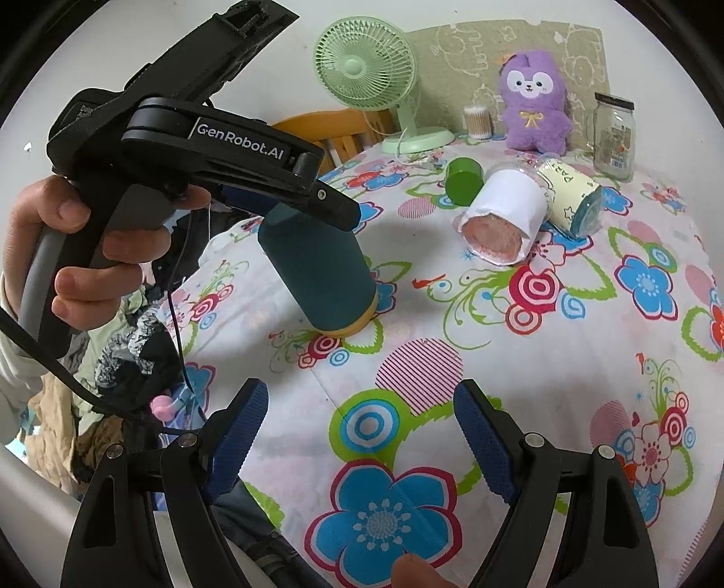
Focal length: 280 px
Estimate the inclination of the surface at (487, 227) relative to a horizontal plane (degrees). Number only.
75
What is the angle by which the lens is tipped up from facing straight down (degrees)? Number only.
49
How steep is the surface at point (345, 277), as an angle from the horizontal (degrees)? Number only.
87
